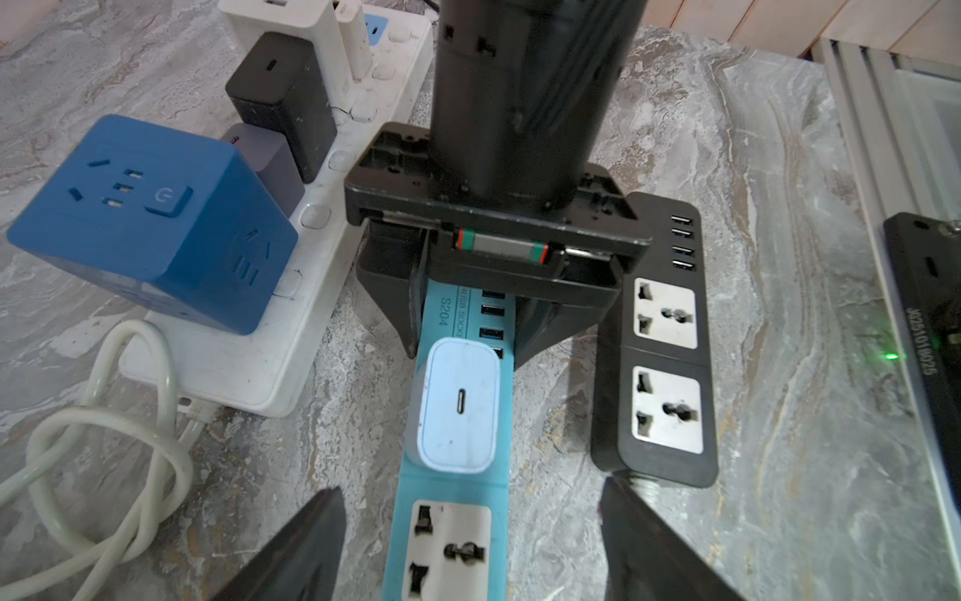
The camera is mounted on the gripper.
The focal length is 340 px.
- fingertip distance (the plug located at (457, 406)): 4cm.
